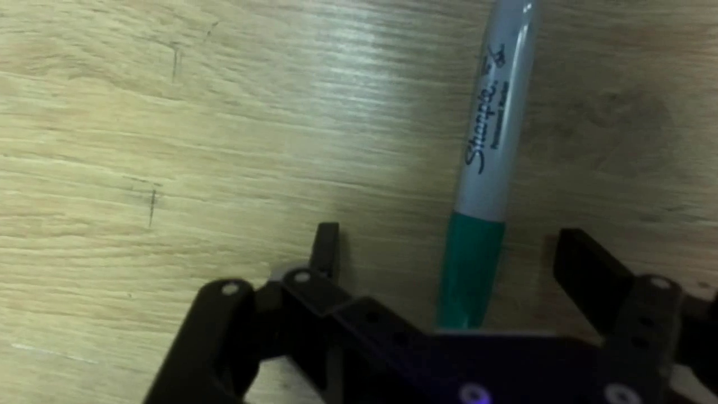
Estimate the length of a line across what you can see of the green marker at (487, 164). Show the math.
Real span ~ 1.7 cm
Opposite edges: (463, 160), (512, 168)
Span in pixels = sqrt((512 - 463)**2 + (168 - 160)**2) = 50 px
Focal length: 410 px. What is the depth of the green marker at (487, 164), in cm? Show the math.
Depth = focal length * real span / span in pixels = 410 * 1.7 / 50 = 13.9 cm
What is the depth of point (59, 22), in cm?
17.3
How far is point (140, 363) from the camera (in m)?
0.189
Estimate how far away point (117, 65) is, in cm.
17.3
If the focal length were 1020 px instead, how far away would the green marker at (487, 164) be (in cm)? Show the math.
Depth = focal length * real span / span in pixels = 1020 * 1.7 / 50 = 34.7 cm
